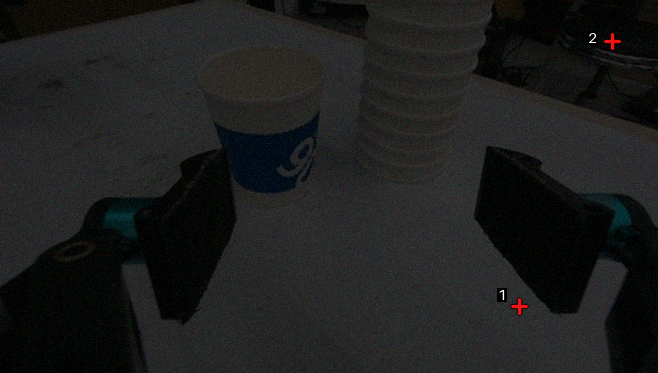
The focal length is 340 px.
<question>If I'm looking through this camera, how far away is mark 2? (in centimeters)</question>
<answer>From the lens, mark 2 is about 88 centimeters away.</answer>
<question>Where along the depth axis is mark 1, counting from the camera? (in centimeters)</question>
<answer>The camera sees mark 1 at a depth of 19 centimeters.</answer>
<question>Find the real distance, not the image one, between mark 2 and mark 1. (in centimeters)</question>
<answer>The distance of mark 2 from mark 1 is about 104 centimeters.</answer>
